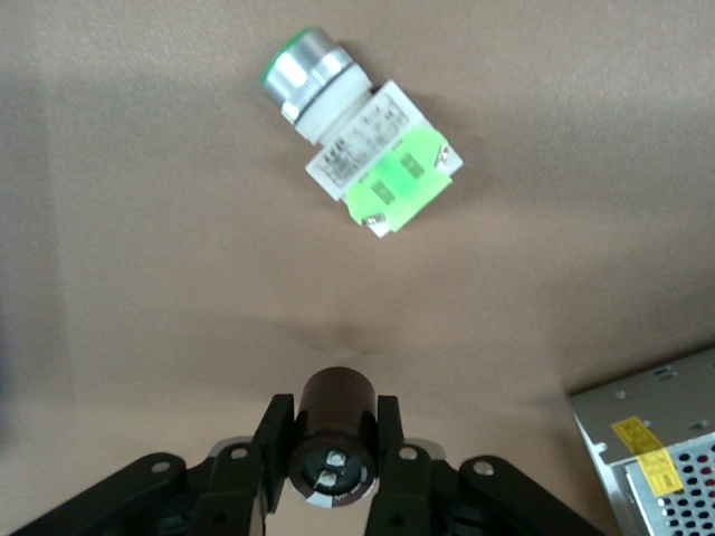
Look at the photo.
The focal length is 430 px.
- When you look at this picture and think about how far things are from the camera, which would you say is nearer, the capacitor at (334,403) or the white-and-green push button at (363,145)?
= white-and-green push button
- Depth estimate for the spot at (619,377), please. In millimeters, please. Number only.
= 181
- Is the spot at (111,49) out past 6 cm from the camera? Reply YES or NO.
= YES.
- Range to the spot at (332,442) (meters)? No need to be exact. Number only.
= 0.13
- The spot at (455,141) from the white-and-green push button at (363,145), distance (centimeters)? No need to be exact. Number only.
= 4
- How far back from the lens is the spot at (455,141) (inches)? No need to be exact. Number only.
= 6
